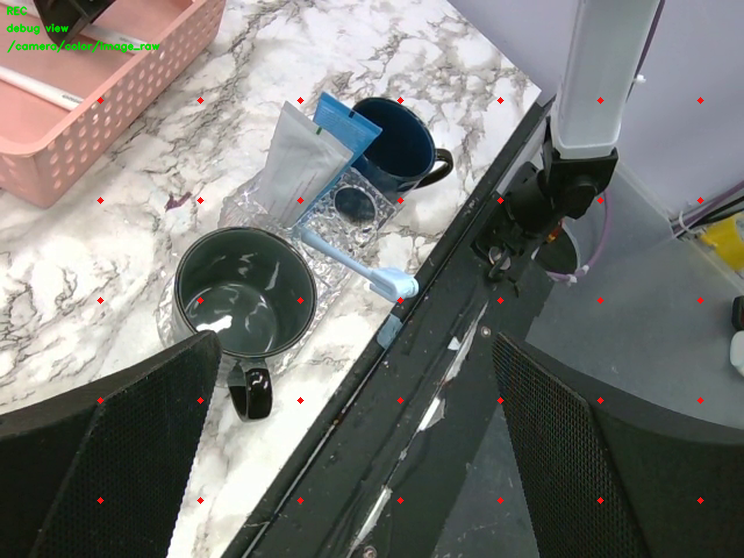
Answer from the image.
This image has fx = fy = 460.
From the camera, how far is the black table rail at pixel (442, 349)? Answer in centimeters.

45.4

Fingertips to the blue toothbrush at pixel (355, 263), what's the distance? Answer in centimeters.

17.9

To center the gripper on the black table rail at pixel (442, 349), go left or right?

right

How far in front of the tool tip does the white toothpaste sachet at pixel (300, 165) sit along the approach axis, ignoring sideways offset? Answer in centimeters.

16.4

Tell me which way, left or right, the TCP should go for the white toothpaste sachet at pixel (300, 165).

left

